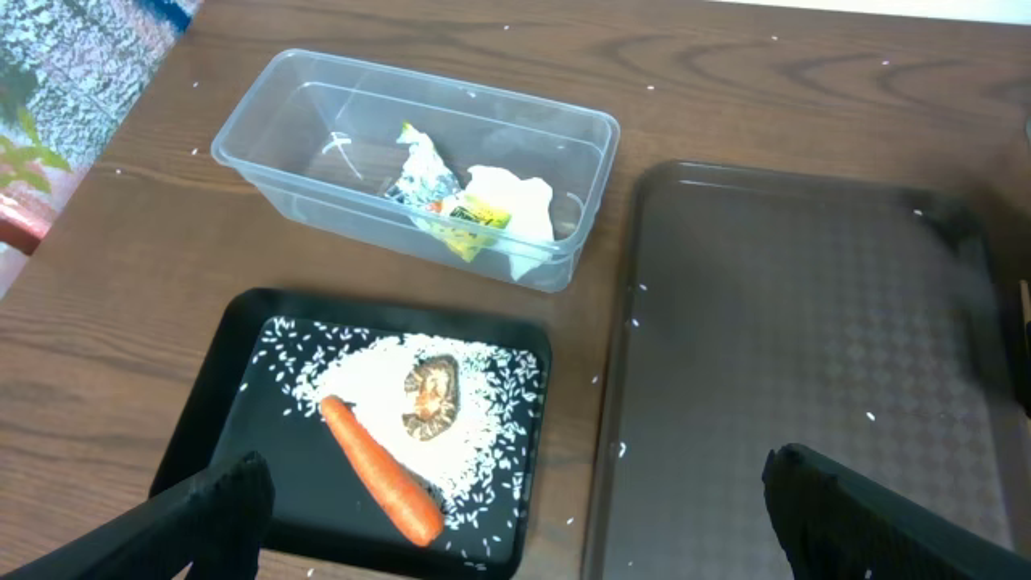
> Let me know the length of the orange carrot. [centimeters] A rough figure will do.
13
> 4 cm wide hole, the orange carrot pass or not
yes
